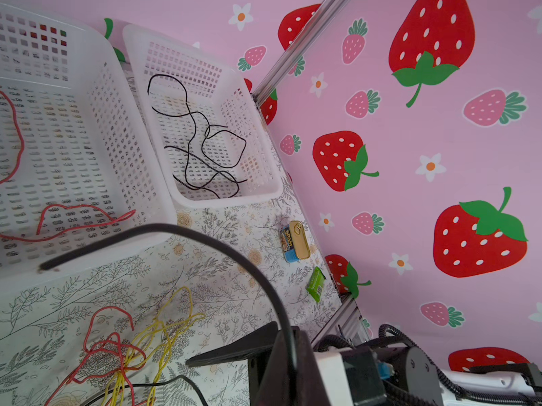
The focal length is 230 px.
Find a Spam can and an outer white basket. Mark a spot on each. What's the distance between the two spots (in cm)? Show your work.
Spam can: pixel (292, 233), depth ≈ 60.4 cm
Outer white basket: pixel (89, 161), depth ≈ 38.1 cm
Offset in the image plane ≈ 36.4 cm
Depth offset = 60.4 - 38.1 = 22.3 cm
Straight-line distance = √(offset in the image plane² + depth offset²) = √(36.4² + 22.3²) = 42.7 cm
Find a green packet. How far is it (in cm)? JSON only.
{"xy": [314, 288], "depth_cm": 64.0}
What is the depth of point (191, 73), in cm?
53.7
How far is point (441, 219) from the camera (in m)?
0.564
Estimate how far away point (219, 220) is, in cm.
51.9
